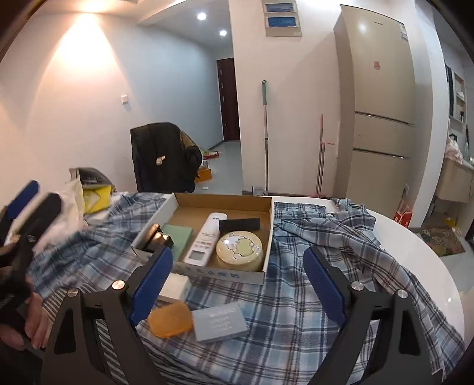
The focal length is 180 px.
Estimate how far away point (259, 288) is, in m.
0.249
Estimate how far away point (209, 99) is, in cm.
357.1
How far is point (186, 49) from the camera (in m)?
2.407
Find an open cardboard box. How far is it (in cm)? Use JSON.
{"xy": [222, 274], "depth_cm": 25.3}
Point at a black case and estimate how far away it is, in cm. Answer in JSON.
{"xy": [240, 225], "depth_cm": 29.9}
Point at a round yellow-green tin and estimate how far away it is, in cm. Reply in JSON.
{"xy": [240, 250], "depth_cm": 25.7}
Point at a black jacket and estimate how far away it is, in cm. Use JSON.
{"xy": [160, 157], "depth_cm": 145.5}
